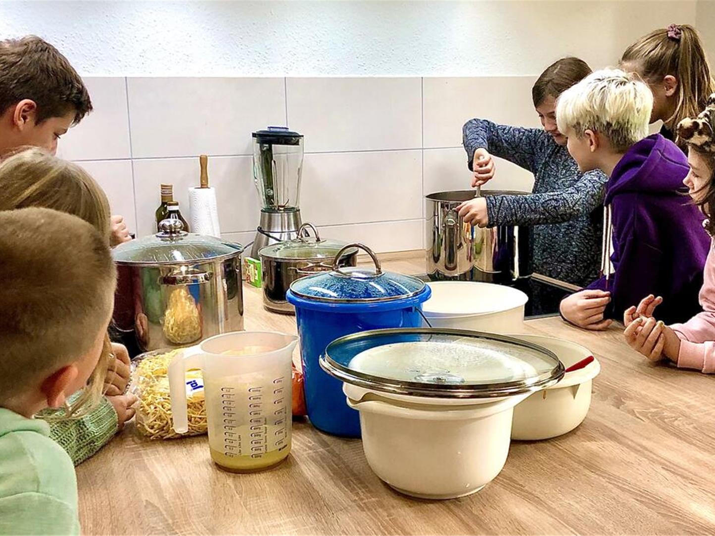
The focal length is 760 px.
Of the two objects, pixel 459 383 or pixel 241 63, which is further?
pixel 241 63

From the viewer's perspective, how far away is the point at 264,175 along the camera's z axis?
2004 mm

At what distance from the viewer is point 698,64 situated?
1.66 metres

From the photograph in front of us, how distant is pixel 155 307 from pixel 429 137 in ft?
4.14

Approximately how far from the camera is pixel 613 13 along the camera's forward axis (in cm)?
241

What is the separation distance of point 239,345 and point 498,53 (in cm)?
165

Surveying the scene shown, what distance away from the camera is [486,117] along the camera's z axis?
227 centimetres

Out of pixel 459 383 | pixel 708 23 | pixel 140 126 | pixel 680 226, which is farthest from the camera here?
pixel 708 23

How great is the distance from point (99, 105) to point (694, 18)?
190 cm

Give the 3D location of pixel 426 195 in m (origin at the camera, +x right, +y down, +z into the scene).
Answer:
(0.18, -0.19, 2.00)

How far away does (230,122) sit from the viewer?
80.0 inches

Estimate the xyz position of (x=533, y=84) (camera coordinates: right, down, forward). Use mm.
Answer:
(540, -565, 2327)

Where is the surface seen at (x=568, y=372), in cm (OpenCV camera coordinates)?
(25, 12, 89)

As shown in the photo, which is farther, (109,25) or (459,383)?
(109,25)

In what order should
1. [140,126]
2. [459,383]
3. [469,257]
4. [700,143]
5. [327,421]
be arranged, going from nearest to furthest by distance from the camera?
[459,383], [327,421], [700,143], [469,257], [140,126]

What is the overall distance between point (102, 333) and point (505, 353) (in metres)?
0.39

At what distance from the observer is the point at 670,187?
1.36 m

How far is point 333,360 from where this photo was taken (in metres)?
0.76

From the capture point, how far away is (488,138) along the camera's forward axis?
83.1 inches

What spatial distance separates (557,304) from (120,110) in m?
1.16

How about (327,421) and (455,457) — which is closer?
(455,457)

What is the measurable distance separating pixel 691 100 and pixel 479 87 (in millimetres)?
719

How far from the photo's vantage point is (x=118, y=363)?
39.0 inches
